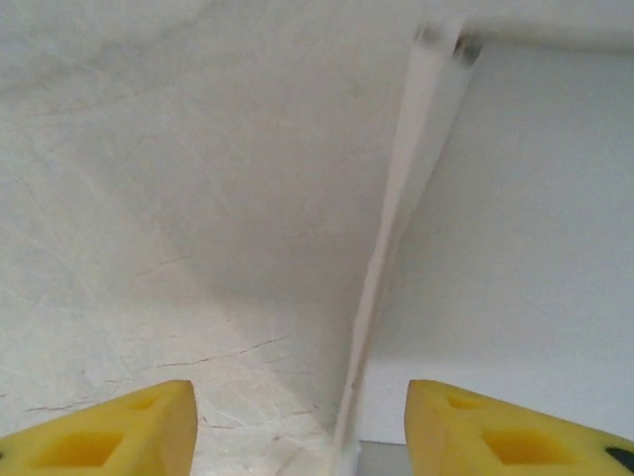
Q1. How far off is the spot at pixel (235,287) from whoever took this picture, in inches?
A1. 6 inches from the camera.

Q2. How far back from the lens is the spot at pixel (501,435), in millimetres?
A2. Roughly 72 millimetres.

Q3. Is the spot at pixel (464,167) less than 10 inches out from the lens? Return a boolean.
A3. true

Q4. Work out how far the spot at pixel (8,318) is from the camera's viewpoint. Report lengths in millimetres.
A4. It's roughly 141 millimetres from the lens.

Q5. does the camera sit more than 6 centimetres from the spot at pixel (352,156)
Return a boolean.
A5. true

